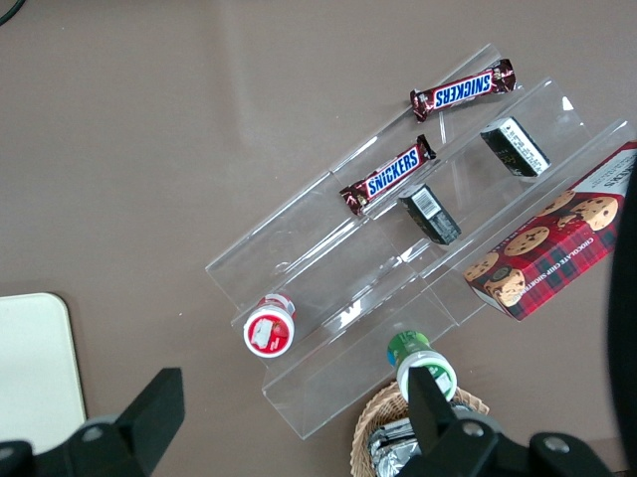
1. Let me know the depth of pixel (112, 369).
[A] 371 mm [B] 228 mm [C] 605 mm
C
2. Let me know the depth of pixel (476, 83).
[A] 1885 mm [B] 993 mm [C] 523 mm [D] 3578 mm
C
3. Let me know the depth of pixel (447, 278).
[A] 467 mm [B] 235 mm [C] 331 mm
A
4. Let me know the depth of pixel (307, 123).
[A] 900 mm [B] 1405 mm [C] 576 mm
C
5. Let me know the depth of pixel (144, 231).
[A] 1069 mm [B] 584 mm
B
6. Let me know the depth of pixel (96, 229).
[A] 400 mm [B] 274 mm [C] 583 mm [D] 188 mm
C
